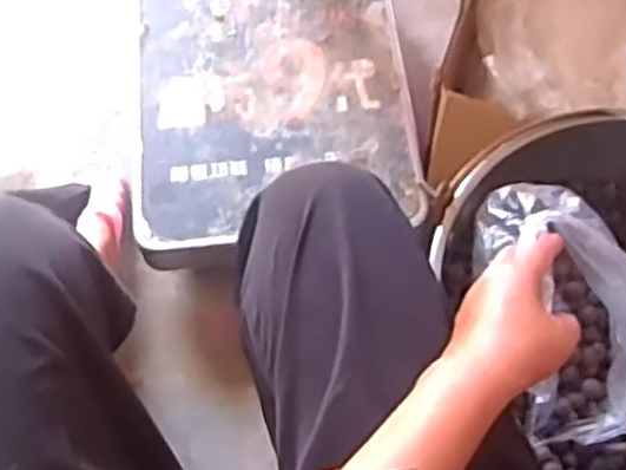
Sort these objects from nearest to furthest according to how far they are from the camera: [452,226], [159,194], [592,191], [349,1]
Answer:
[452,226] → [592,191] → [159,194] → [349,1]

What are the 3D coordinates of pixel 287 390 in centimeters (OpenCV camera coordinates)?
(-1.7, 10.0, 53.5)

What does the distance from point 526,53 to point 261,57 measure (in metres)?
0.319

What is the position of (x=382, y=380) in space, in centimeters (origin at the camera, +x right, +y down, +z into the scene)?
(4.0, 8.4, 47.9)

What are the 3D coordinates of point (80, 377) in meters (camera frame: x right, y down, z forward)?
(-0.136, 0.083, 0.484)

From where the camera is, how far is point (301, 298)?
53.4 cm

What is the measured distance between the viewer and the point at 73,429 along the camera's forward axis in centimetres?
46.3

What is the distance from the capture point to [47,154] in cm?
103.4

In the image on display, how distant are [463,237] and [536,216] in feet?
0.325

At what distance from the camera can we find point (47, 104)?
1.090 m

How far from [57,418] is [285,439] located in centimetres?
14.8

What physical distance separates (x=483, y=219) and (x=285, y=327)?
199 mm

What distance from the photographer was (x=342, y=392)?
0.482 m

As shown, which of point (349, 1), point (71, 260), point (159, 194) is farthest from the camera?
point (349, 1)

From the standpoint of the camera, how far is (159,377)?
89.4cm

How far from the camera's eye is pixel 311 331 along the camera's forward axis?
20.75 inches

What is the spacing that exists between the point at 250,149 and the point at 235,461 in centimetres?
33.2

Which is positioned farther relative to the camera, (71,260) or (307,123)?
(307,123)

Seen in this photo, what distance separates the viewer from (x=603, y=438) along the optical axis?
0.620 metres

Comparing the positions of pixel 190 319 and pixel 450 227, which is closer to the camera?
pixel 450 227

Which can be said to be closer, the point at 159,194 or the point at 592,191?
the point at 592,191

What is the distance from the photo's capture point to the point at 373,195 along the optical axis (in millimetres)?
575

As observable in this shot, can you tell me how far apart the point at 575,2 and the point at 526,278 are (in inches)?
16.92
